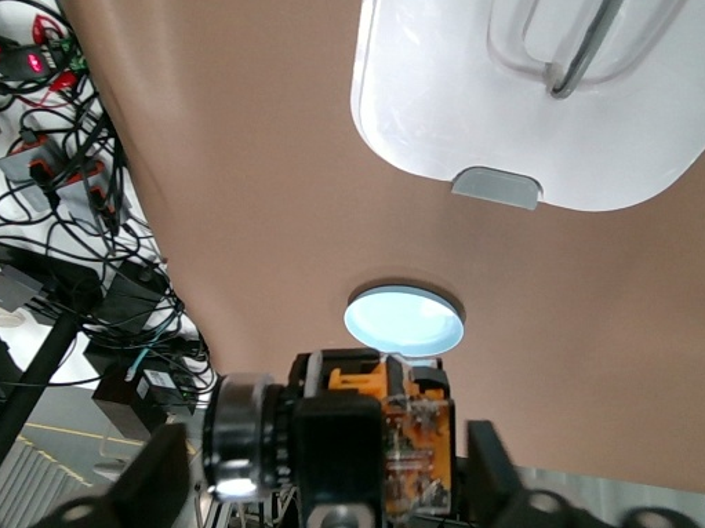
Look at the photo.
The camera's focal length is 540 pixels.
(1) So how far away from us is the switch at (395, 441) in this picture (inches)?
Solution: The depth is 6.3 inches.
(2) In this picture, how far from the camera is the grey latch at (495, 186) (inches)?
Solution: It's 15.4 inches away.
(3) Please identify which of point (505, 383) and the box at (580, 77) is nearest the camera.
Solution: The nearer one is the box at (580, 77).
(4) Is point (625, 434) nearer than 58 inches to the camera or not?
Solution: Yes
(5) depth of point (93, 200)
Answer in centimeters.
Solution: I'd say 70.6 centimeters.
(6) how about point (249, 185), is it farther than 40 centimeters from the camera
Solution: Yes
